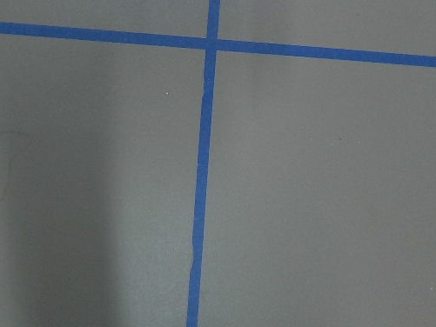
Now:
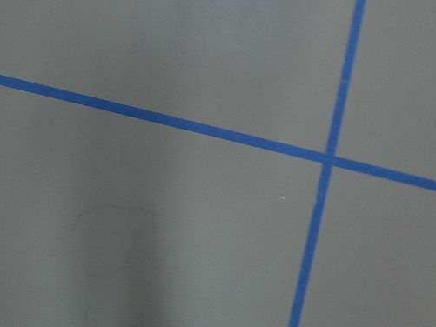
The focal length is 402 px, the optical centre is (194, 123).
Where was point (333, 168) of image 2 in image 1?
[217, 52]
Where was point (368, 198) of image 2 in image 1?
[259, 80]
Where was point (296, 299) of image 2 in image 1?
[198, 197]
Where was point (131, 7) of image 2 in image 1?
out of view
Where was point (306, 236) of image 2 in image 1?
[199, 130]
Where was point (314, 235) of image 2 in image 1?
[207, 127]
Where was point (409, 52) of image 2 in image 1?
out of view
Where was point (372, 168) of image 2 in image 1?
[259, 46]
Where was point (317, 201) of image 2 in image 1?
[205, 91]
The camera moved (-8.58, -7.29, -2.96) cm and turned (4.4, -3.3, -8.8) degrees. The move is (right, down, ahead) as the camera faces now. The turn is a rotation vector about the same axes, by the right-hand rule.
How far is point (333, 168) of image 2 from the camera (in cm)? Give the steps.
In image 1: (217, 52)
Lens distortion: small
Corrected for the turn = (217, 52) rotated by (-4.4, 3.3, 8.8) degrees = (248, 89)
Disparity in x = 248 - 333 = -85 px
Pixels from centre = 248 - 194 = 54 px
Depth = (focal length * move right - pixels from centre * move ahead) / disparity = (402 * (-8.58) - 54 * (-2.96)) / (-85) = (-3449.16 - (-159.84)) / (-85) = -3289.32 / (-85) = 38.7 cm
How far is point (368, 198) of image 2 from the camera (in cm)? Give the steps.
In image 1: (259, 80)
Lens distortion: small
Corrected for the turn = (259, 80) rotated by (-4.4, 3.3, 8.8) degrees = (286, 123)
Disparity in x = 286 - 368 = -82 px
Pixels from centre = 286 - 194 = 92 px
Depth = (focal length * move right - pixels from centre * move ahead) / disparity = (402 * (-8.58) - 92 * (-2.96)) / (-82) = (-3449.16 - (-272.32)) / (-82) = -3176.84 / (-82) = 38.7 cm
